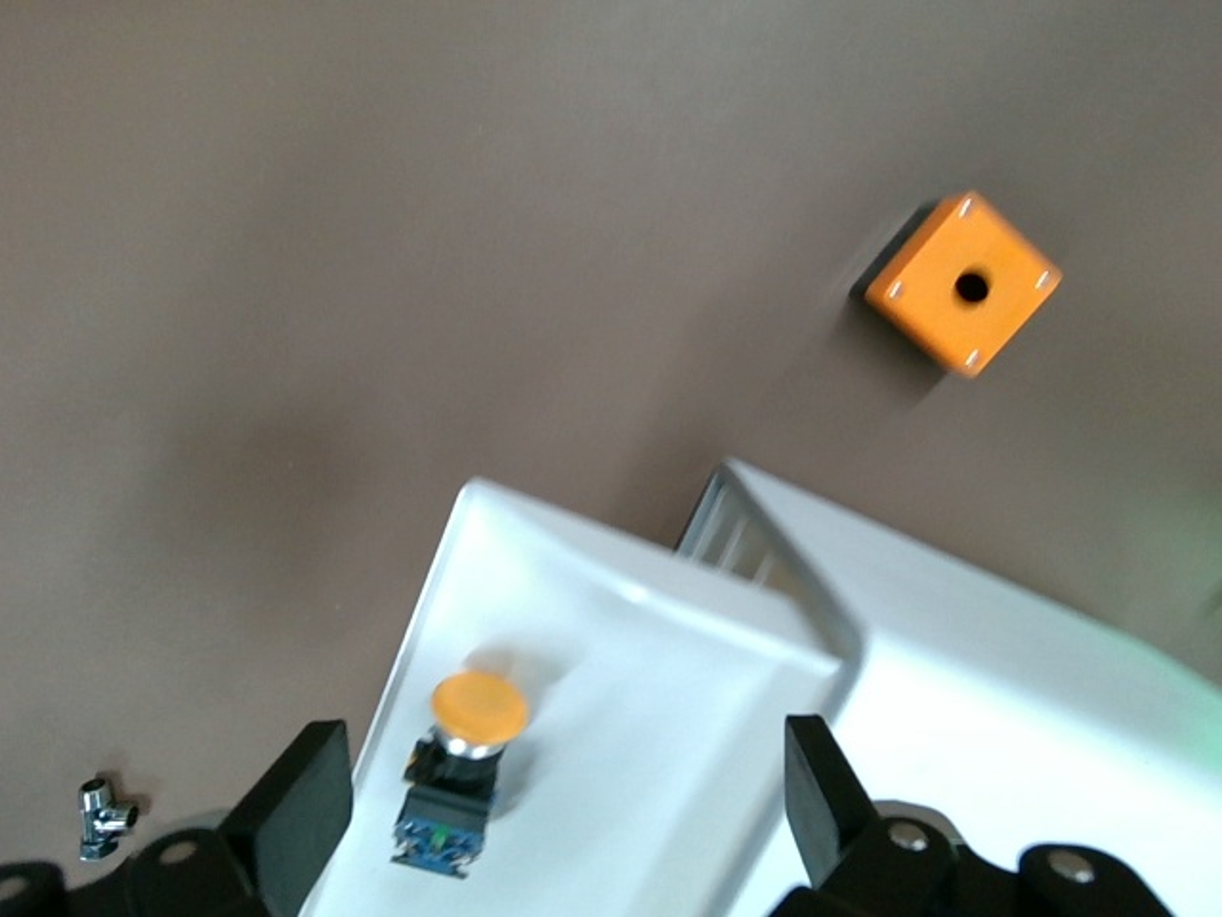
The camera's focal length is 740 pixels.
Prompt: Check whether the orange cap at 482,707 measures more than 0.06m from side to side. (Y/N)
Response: N

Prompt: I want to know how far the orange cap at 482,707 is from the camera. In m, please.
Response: 0.284

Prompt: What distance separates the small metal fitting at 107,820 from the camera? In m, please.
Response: 0.570

